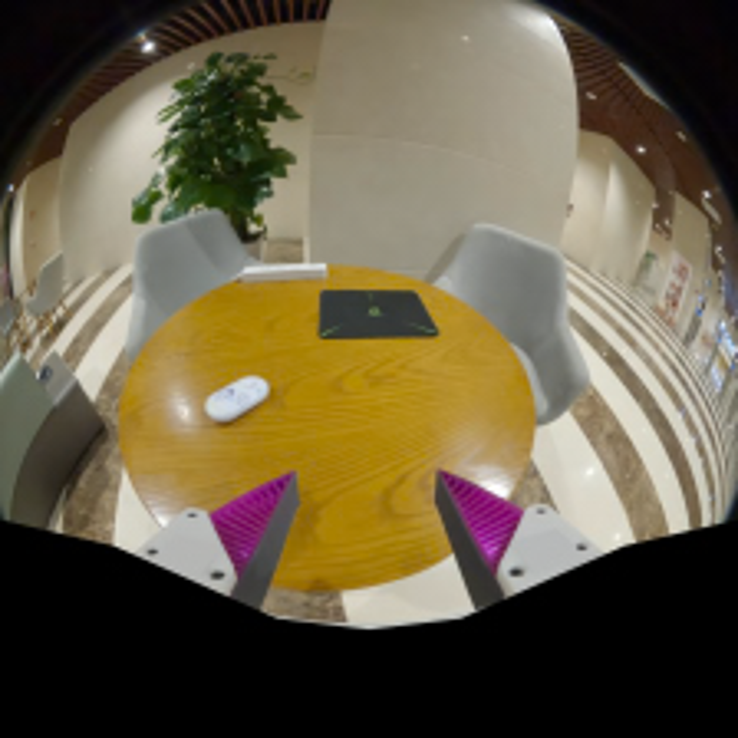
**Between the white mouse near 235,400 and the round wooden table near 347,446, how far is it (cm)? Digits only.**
17.6

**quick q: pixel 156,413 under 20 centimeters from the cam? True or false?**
False

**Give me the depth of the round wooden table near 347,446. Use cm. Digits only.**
37.7

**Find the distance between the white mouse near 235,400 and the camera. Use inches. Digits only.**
15.3

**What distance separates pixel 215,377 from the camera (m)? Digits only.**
0.449

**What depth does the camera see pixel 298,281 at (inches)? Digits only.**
28.7

